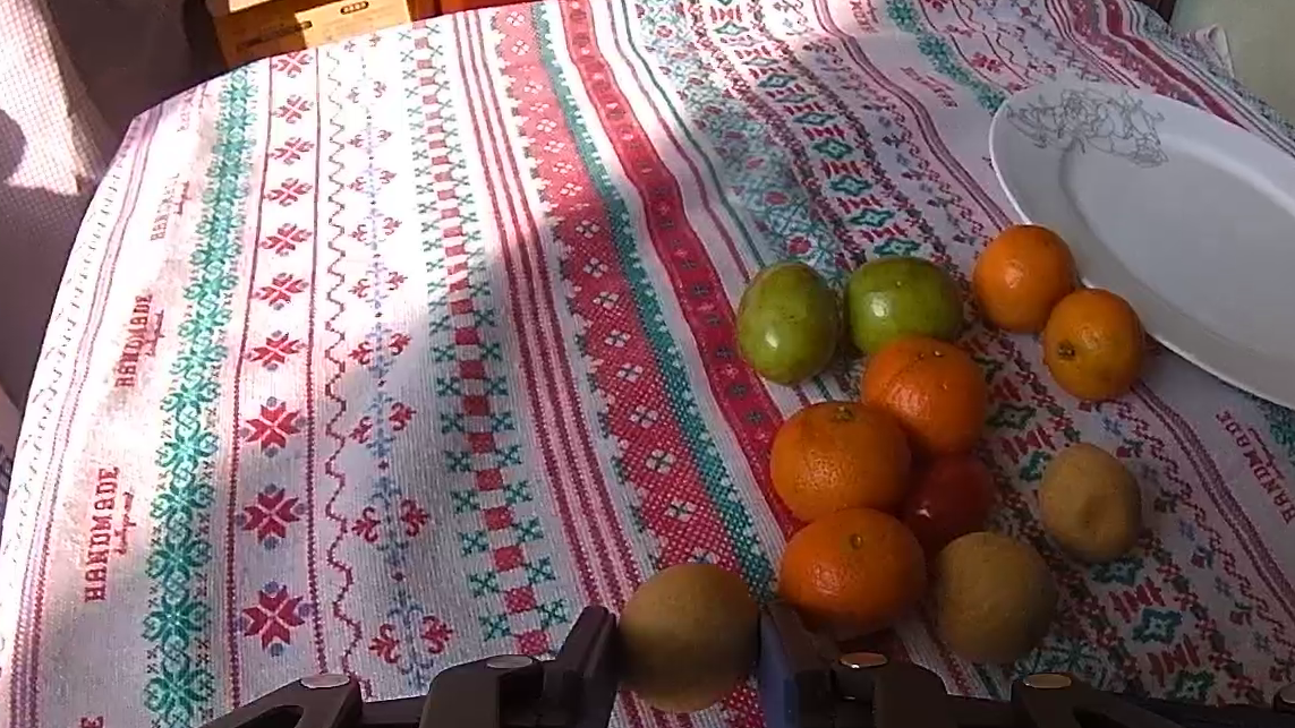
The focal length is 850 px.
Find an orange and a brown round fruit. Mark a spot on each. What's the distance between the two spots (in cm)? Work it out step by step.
Orange: at (852, 572), depth: about 16.4 cm
Brown round fruit: at (1085, 490), depth: about 18.3 cm
Offset across the image: about 6.2 cm
Depth offset = 18.3 - 16.4 = 1.9 cm
Distance = sqrt(offset across the image^2 + depth offset^2) = sqrt(6.2^2 + 1.9^2) = 6.5 cm
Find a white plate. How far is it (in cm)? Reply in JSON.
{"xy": [1243, 260], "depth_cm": 27.8}
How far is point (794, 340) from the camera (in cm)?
21.3
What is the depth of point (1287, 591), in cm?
18.8
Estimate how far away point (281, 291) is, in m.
0.240
